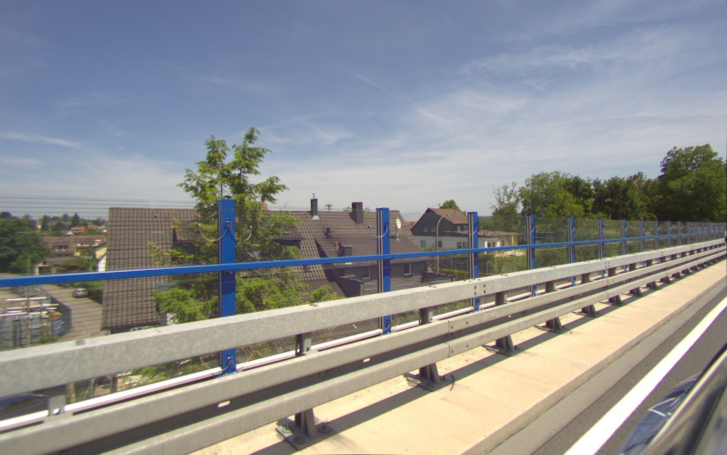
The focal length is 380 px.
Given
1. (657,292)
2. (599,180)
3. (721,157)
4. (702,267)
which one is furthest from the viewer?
(721,157)

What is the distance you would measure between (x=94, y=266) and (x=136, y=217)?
22.2 m

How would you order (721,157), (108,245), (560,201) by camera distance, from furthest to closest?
(721,157), (560,201), (108,245)

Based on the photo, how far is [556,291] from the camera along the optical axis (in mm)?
7779

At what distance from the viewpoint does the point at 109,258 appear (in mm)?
19607

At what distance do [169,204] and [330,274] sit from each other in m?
21.4

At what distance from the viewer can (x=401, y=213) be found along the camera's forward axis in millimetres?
32065

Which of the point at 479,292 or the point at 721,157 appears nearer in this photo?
the point at 479,292

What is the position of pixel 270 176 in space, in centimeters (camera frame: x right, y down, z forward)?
(-209, -107, 891)

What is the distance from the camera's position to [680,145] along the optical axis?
52.6 m

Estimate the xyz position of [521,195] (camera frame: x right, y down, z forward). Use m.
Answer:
(34.29, -5.59, 79.33)

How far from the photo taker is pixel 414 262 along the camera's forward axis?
2732cm

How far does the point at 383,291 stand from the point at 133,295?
13.1 m

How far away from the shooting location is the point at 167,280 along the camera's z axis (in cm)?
1009

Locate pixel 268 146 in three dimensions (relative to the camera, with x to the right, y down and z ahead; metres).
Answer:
(-2.27, -1.83, 9.41)

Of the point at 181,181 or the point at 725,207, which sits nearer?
the point at 181,181

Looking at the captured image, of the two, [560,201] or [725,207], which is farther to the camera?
[725,207]

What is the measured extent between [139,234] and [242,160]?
52.2ft

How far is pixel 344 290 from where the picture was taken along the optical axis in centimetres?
2276

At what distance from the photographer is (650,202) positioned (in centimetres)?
4856

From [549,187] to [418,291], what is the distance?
67392mm

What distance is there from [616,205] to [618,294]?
46.8m

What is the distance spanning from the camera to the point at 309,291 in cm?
2189
